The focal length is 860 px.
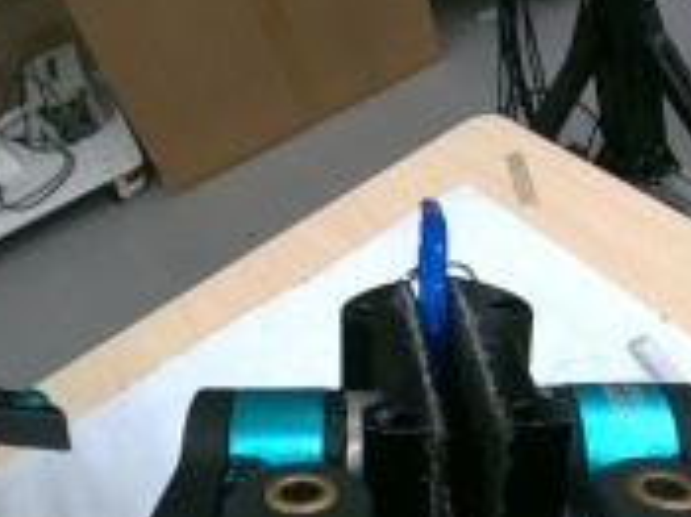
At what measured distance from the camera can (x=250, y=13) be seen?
1.830m

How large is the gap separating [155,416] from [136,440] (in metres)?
0.019

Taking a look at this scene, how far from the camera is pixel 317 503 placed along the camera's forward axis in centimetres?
6.8

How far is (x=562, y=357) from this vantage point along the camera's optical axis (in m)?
0.461

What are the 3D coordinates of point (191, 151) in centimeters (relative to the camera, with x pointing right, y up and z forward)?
(-34.2, 23.4, 192.8)

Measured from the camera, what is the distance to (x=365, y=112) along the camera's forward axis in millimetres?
1965

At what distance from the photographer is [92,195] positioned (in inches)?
81.75

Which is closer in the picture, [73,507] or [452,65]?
[73,507]

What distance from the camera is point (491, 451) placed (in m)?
0.081

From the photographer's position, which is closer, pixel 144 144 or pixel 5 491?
pixel 5 491

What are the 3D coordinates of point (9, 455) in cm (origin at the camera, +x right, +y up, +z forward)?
(-21.6, -12.8, 54.3)

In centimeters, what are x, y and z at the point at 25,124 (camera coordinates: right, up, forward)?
(-80.9, 33.7, 219.3)

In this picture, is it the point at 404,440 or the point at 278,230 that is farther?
the point at 278,230

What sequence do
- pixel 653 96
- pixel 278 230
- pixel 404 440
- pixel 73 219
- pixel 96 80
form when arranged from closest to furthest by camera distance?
1. pixel 404 440
2. pixel 653 96
3. pixel 278 230
4. pixel 73 219
5. pixel 96 80

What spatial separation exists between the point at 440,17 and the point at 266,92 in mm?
554

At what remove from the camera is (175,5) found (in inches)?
69.40

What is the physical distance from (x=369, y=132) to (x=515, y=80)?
697 millimetres

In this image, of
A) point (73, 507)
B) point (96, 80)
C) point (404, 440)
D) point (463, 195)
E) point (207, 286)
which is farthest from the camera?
point (96, 80)

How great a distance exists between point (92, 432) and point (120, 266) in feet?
4.296

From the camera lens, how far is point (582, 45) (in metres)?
1.367

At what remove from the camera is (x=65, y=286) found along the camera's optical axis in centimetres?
182.0

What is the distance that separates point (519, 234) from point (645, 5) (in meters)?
0.927

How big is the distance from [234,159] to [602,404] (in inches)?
75.85
